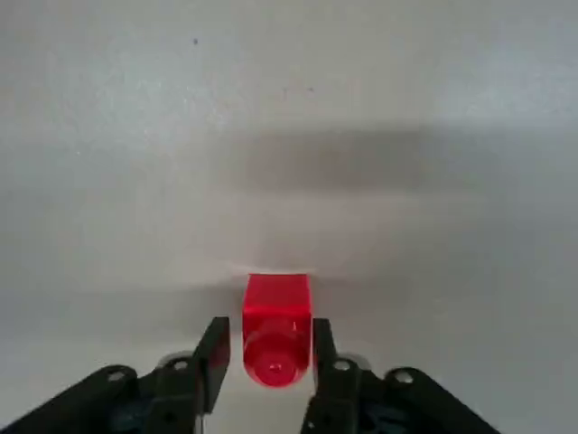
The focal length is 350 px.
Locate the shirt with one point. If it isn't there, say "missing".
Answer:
missing
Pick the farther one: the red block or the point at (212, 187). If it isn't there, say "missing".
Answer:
the point at (212, 187)
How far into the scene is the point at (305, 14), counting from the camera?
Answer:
~15.7cm
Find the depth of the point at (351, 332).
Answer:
~20.0cm
